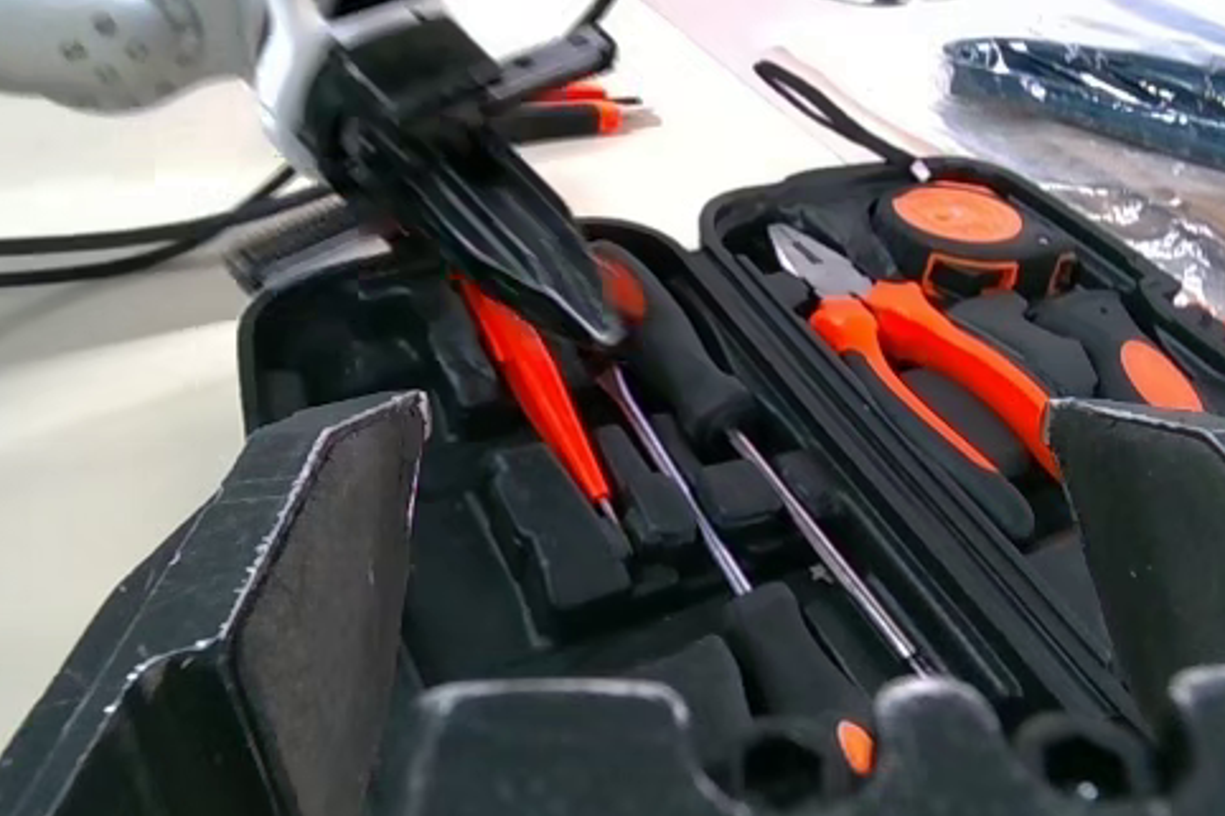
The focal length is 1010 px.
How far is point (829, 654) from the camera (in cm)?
23.0
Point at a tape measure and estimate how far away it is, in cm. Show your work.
Location: (969, 232)
Edge pixels: (879, 236), (1070, 242)
Size in pixels = √((1070 - 879)² + (242 - 236)²) = 191 px
Real size ≈ 6.6 cm
Depth = focal length · real size / size in pixels = 1010 · 6.6 / 191 = 34.9 cm
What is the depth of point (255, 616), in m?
0.062
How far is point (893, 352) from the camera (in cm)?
31.6
